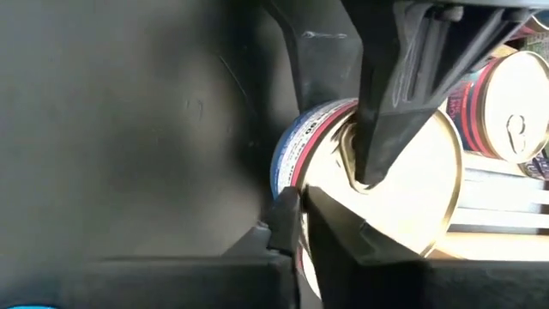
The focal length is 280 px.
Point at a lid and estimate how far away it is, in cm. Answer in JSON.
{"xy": [515, 111], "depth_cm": 21.5}
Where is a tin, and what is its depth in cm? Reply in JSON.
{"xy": [498, 106], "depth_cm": 20.8}
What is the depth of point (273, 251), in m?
0.06
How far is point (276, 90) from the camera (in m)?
0.20
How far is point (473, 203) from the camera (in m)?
0.27
